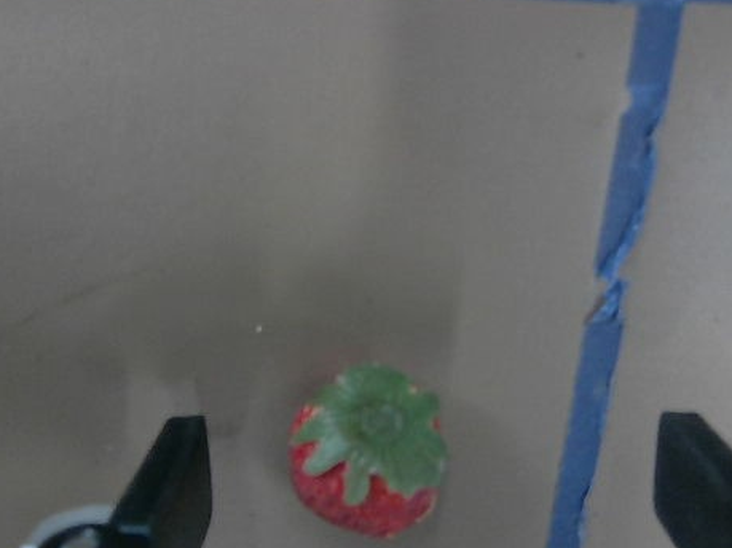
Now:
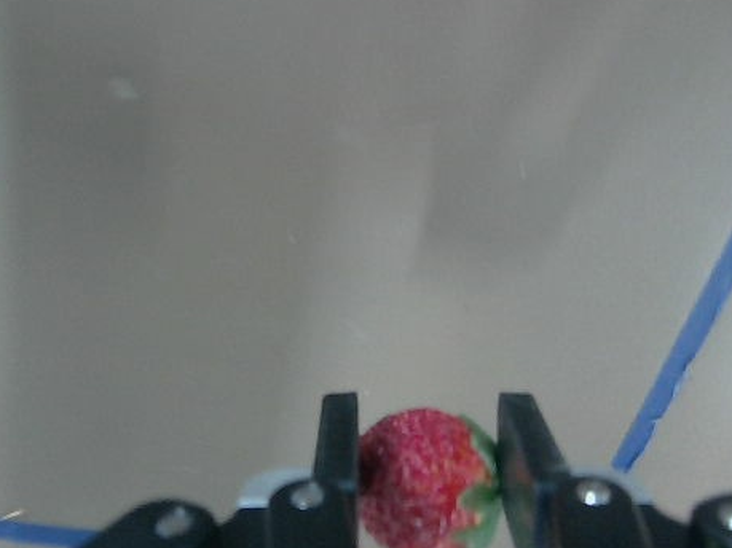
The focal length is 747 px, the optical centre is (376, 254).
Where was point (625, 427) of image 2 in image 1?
out of view
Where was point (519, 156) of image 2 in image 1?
[252, 305]
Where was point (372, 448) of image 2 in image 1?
moved
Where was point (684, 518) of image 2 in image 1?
out of view
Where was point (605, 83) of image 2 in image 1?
[337, 183]
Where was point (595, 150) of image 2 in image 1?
[357, 271]
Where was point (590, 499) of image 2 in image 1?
on the gripper
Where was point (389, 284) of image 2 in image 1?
hidden
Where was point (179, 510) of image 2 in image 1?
on the gripper
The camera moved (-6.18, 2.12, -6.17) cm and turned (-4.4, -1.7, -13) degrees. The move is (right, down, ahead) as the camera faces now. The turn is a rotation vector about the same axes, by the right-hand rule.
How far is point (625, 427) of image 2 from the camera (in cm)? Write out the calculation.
Same point in image 1: out of view, so can't triangulate
Depth ~ 26.8 cm
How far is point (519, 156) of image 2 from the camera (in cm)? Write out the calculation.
Same point in image 1: (252, 305)
Lens distortion: small
Corrected for the turn = (252, 305) rotated by (4.4, 1.7, 13) degrees = (273, 221)
Shift in x = 273 - 519 = -246 px
Pixels from centre = 273 - 376 = -103 px
Depth = (focal length * move right - pixels from centre * move ahead) / shift = (747 * (-6.18) - (-103) * (-6.17)) / (-246) = (-4616.46 - 635.51) / (-246) = -5251.97 / (-246) = 21.3 cm
